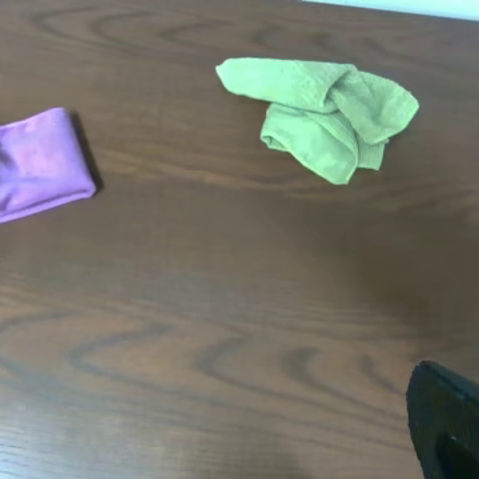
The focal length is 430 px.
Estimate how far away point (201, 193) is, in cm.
53.3
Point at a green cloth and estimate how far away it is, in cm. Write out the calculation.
Position in the image: (342, 108)
Edge pixels: (234, 58), (383, 144)
Span in pixels = √((383 − 234)² + (144 − 58)²) = 172 px
Actual span ≈ 22.4 cm
Distance from the camera = focal length × actual span / span in pixels = 430 × 22.4 / 172 = 56.0 cm
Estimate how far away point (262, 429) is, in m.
0.433
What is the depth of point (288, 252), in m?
0.505
